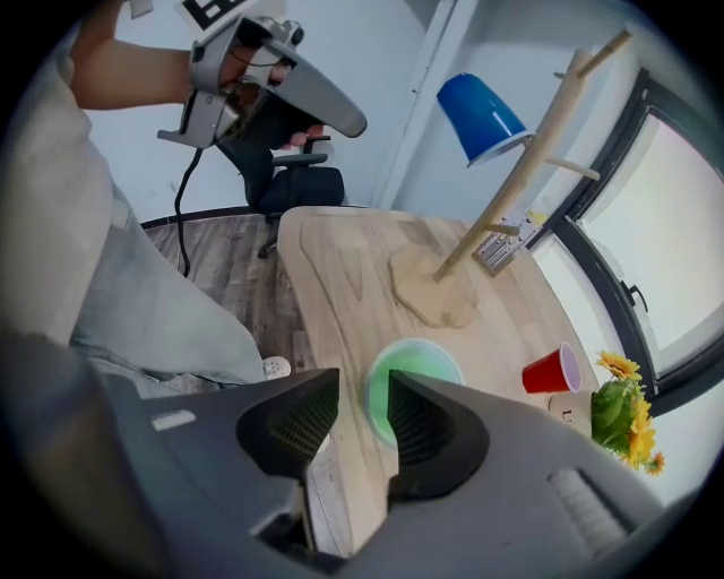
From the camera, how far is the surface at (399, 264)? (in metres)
0.26 metres
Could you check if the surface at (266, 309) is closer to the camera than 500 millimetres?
No
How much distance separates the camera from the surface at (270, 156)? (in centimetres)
85 centimetres
